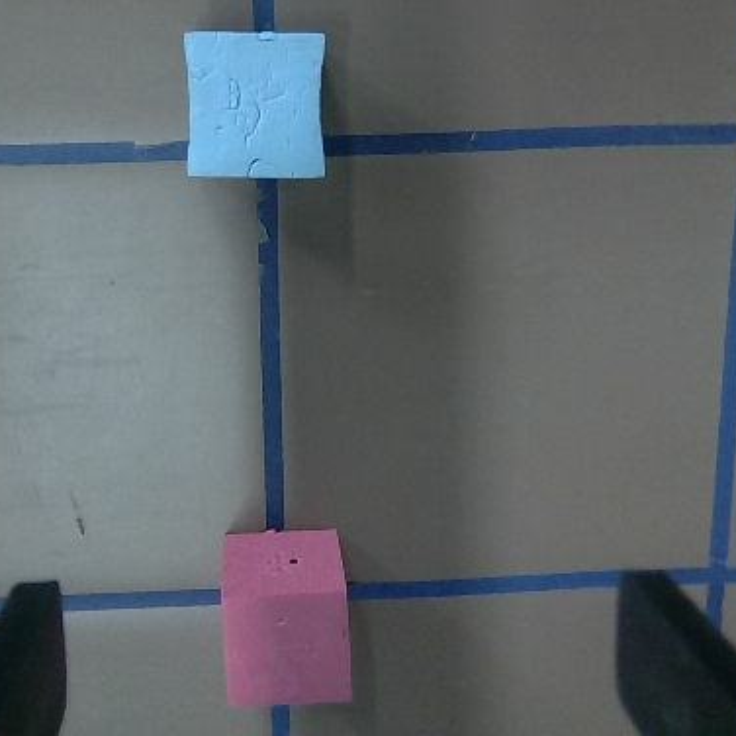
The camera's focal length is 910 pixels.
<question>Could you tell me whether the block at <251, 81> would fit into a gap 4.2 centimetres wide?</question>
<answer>no</answer>
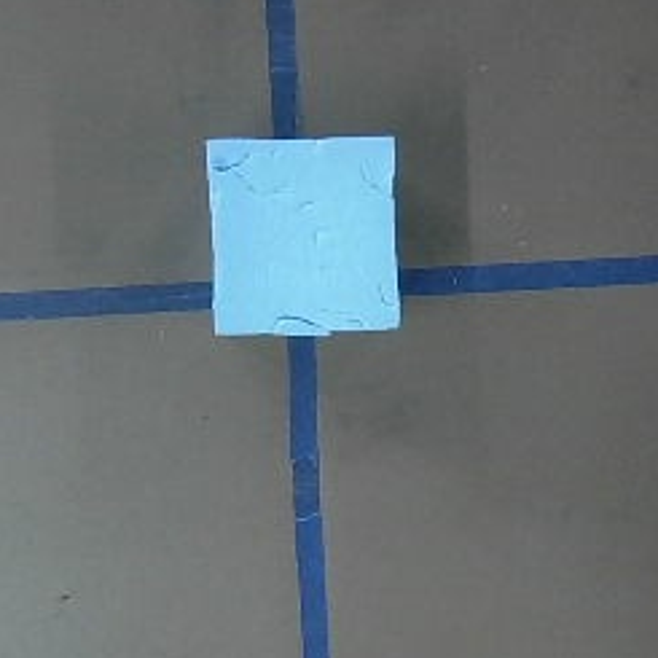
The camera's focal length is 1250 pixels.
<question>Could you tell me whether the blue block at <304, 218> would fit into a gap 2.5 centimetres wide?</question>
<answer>no</answer>
